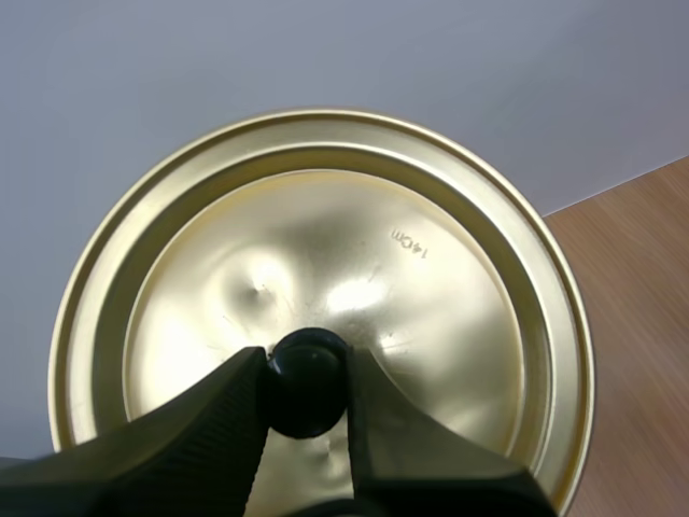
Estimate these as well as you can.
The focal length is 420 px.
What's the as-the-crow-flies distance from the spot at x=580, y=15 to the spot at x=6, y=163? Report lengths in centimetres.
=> Approximately 37.5 centimetres.
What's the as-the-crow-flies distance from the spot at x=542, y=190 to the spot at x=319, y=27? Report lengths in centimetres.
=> Approximately 30.8 centimetres.
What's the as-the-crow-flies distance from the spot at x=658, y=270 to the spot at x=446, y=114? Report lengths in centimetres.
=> Approximately 32.0 centimetres.
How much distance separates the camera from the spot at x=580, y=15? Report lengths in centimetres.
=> It's about 26.3 centimetres away.
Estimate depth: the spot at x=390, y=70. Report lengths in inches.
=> The camera is 10.1 inches from the spot at x=390, y=70.
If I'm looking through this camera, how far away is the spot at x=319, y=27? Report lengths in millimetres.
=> The camera is 235 millimetres from the spot at x=319, y=27.
